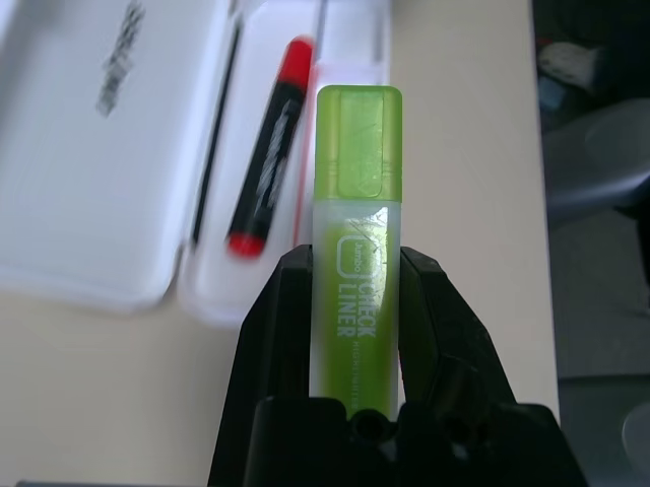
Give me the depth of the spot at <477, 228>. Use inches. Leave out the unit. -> 7.6
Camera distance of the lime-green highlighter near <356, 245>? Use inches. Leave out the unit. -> 4.2
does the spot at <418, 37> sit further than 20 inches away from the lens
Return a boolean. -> False
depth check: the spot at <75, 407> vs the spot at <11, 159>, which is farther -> spot at <75, 407>
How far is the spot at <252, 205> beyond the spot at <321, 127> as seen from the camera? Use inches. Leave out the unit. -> 2.9
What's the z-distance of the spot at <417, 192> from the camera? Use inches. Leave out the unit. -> 7.9
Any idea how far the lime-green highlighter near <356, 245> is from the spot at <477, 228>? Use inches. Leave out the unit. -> 4.2
